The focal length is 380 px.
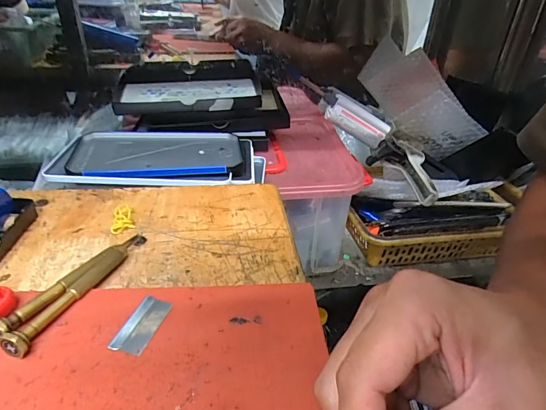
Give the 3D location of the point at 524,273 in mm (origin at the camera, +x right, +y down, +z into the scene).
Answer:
(142, 39, 216)

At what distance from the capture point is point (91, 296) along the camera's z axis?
0.767ft

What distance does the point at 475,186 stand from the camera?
0.585 meters

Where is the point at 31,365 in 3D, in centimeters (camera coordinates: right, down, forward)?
(-12.1, 8.1, 19.3)

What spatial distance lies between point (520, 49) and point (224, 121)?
44.6 cm

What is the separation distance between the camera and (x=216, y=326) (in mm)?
218

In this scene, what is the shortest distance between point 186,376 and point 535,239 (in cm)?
24.6

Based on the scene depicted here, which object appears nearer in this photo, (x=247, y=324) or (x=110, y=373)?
(x=110, y=373)

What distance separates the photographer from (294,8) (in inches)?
34.13

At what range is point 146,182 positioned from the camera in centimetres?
37.4

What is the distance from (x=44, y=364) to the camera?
193 millimetres

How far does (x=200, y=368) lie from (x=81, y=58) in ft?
2.303

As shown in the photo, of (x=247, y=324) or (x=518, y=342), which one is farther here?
(x=247, y=324)

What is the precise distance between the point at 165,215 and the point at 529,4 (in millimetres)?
559

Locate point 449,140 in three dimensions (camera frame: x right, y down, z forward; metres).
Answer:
(0.266, -0.097, 0.575)

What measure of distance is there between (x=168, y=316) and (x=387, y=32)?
2.612 feet

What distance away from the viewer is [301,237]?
49.1 centimetres

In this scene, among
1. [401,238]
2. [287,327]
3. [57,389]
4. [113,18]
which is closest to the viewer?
[57,389]

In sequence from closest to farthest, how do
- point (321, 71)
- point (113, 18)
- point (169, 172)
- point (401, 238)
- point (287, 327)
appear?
point (287, 327)
point (169, 172)
point (401, 238)
point (321, 71)
point (113, 18)

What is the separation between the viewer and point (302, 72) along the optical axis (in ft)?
1.839

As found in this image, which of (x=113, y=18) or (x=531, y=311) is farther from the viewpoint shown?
(x=113, y=18)

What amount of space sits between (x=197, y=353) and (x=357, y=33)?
74.4 centimetres

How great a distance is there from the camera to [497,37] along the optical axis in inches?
30.69
